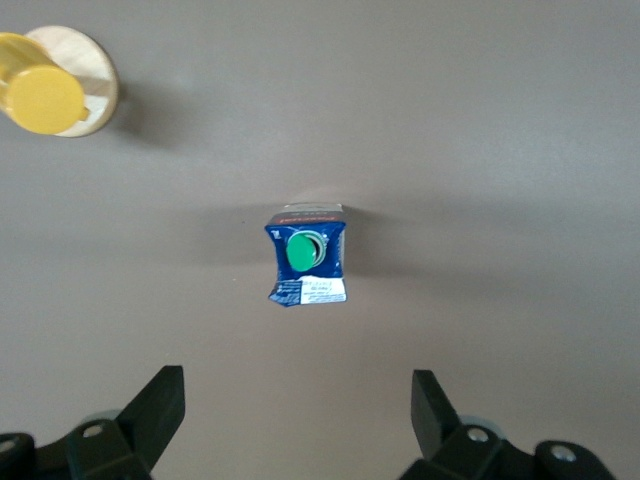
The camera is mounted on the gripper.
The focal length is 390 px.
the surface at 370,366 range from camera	55.9 cm.
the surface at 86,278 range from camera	53.6 cm.
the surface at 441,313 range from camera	54.4 cm.
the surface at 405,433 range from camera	57.9 cm.
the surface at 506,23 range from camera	47.4 cm.
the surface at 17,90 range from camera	33.7 cm.
